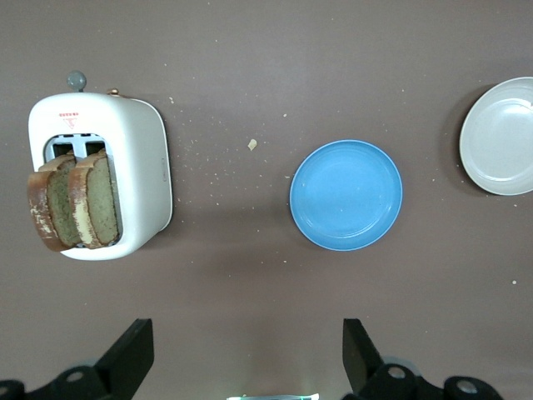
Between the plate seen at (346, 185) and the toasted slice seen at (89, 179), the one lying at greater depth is the plate.
